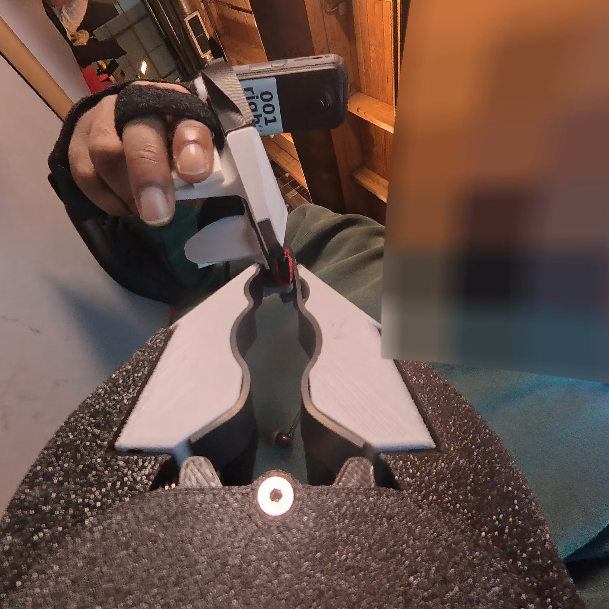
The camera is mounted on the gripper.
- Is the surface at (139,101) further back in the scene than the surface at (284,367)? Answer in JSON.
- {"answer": false}
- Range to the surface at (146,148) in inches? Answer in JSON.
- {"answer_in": 5.5}
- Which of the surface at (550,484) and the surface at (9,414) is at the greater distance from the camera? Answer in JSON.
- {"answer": "surface at (550,484)"}
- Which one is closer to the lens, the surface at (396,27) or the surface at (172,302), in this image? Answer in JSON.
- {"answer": "surface at (172,302)"}
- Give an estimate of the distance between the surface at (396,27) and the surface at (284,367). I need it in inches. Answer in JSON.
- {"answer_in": 135.9}
